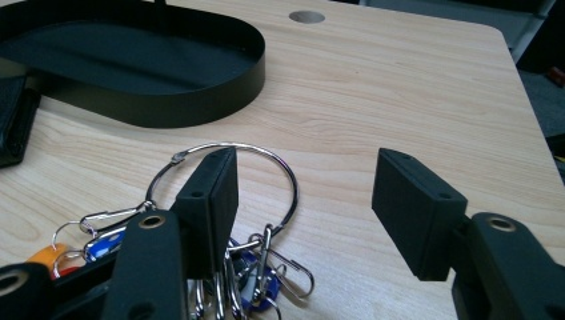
How far does the camera sit from point (153, 186)?
Options: 8.7 cm | 4.5 cm | 16.8 cm
16.8 cm

Checking: how far is point (403, 150) from my camera right now?
Options: 13.9 cm | 21.0 cm
21.0 cm

Find out if point (16, 39) is farther than 15 cm from the camera
Options: Yes | No
Yes

For my depth test, please say which of point (532, 167) and point (15, 250) is the farther object.
Options: point (15, 250) | point (532, 167)
point (532, 167)

